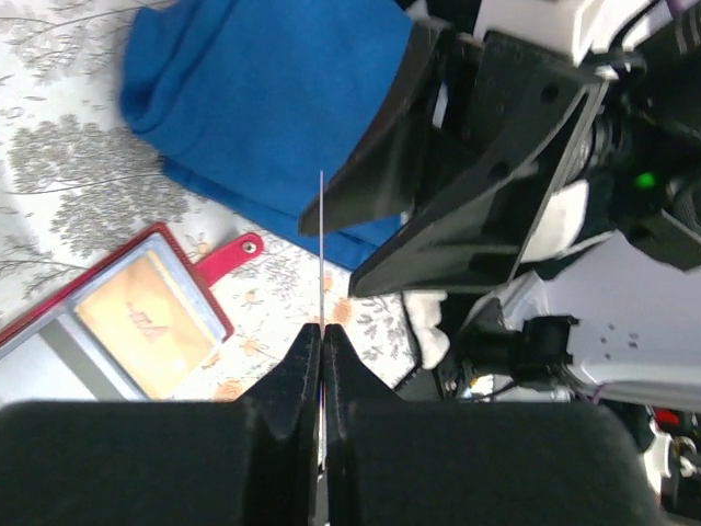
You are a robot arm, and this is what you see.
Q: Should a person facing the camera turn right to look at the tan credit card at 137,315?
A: yes
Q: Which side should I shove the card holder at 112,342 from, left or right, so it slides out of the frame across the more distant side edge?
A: left
